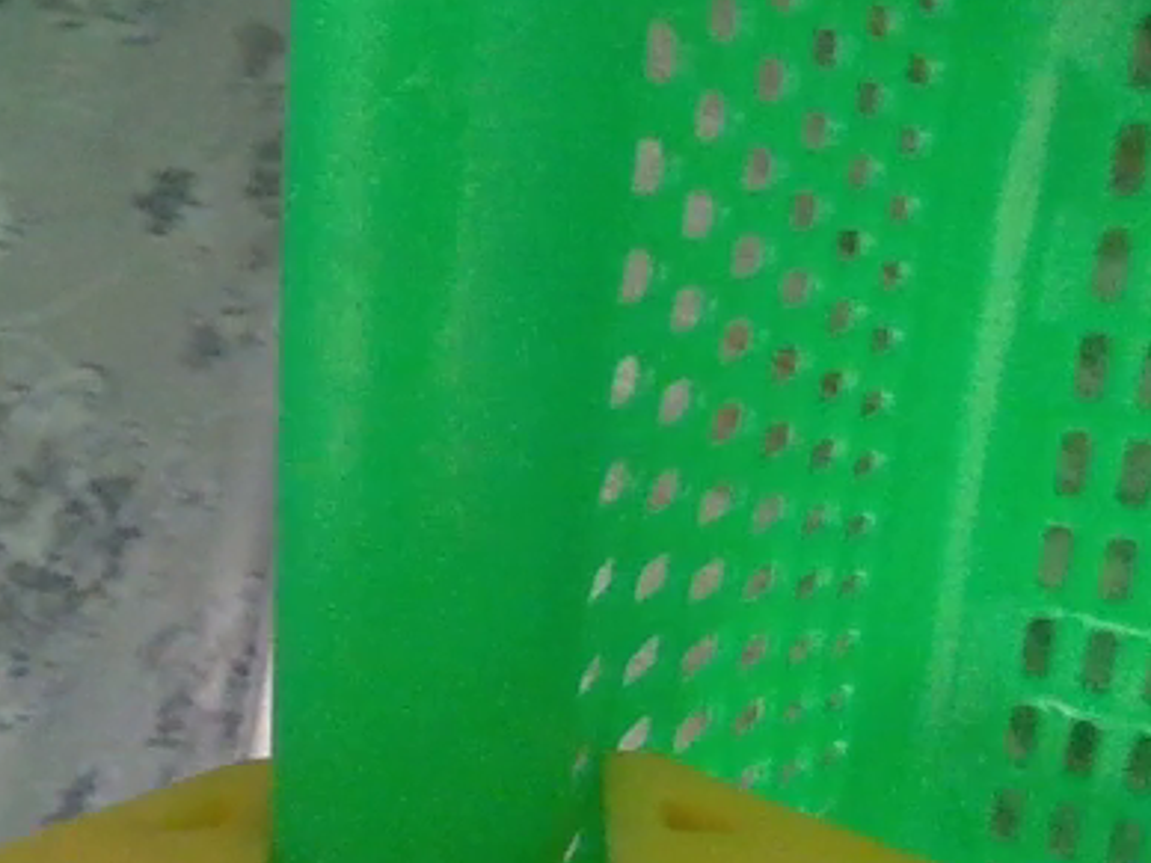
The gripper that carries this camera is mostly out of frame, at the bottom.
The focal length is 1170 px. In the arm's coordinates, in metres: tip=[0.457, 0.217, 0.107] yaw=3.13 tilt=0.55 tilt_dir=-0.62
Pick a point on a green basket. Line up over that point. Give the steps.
Green basket: pixel (820, 259)
Where the gripper would land: (440, 825)
Offset right in the image ≈ 0.018 m
Offset up in the image ≈ 0.044 m
Image right, in the arm's axes = (cos(yaw), sin(yaw)) = (cos(3.13), sin(3.13)) = (-1.000, 0.012)
Image up, in the arm's axes = (-sin(yaw), cos(yaw)) = (-0.012, -1.000)
Move = offset right × image right + offset up × image up = 0.018 × (-1.000, 0.012) + 0.044 × (-0.012, -1.000) = (-0.019, -0.044) m
Target = tip + move = (0.457, 0.217) + (-0.019, -0.044) = (0.438, 0.173) m
Length of the move = √((-0.019)² + (-0.044)²) = 0.048 m
Lined up before the move (within 0.02 m)? 0.048 ≥ 0.02, so no
